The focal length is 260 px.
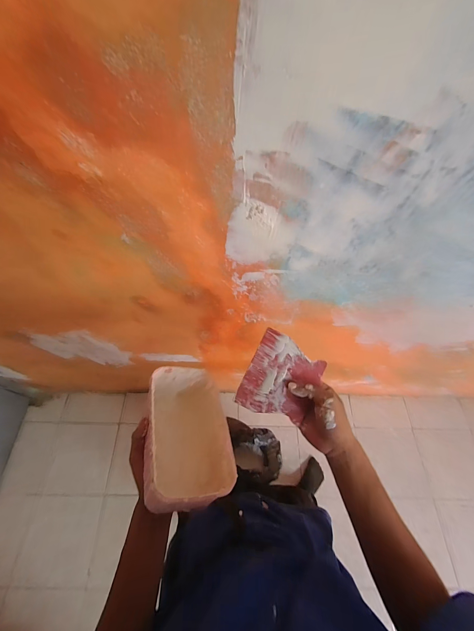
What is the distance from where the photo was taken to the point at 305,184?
35.3cm

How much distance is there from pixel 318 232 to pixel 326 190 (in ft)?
0.252

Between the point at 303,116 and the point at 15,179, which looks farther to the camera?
the point at 15,179

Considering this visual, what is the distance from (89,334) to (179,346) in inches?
10.69

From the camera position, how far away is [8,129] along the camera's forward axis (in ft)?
0.980

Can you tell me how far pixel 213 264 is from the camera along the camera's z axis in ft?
1.620

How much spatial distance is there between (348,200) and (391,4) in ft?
0.601

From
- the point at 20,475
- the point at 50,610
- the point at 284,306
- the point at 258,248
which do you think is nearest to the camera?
the point at 258,248

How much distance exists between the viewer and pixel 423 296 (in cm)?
57.9

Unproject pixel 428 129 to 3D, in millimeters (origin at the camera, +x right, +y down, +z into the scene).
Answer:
(211, -206, 293)

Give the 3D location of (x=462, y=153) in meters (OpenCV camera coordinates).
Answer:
(0.267, -0.192, 0.314)

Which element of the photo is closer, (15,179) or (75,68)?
(75,68)

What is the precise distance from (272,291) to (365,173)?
27.8 centimetres

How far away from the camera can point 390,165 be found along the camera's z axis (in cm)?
33.1

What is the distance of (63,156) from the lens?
32.3 centimetres

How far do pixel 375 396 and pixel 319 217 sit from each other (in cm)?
130.3

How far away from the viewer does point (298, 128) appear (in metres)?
0.294

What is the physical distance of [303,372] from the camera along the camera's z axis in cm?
40.5

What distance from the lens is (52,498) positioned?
47.42 inches

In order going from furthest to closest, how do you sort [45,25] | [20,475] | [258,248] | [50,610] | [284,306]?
[20,475] → [50,610] → [284,306] → [258,248] → [45,25]

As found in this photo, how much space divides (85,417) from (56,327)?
0.778 m

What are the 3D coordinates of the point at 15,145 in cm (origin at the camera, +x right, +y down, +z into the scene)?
(-26.3, -20.2, 31.2)

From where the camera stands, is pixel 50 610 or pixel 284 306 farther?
pixel 50 610
